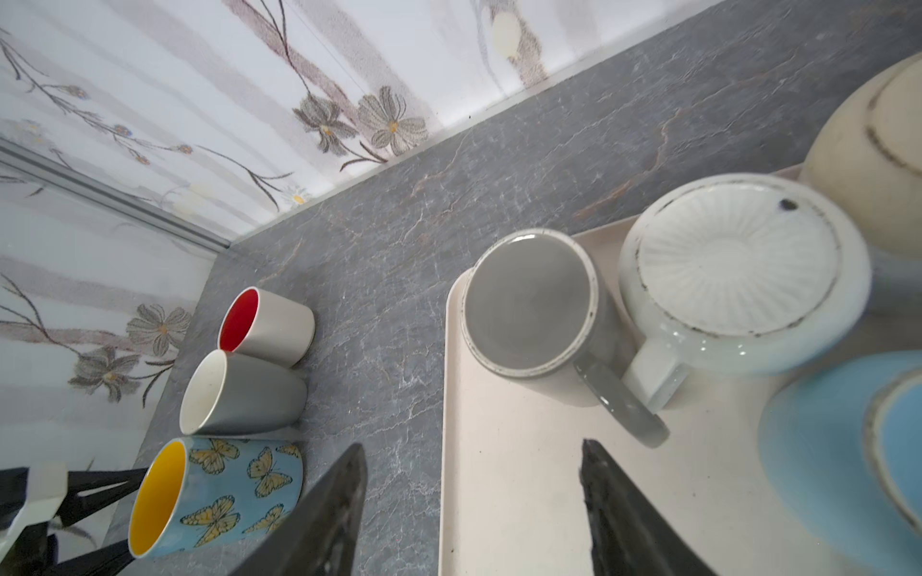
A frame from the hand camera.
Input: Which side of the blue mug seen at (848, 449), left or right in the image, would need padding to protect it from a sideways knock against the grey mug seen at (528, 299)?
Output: left
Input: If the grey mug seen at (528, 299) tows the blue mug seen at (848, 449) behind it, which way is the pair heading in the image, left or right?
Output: left
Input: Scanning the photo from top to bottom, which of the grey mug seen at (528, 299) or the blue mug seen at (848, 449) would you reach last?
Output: the blue mug
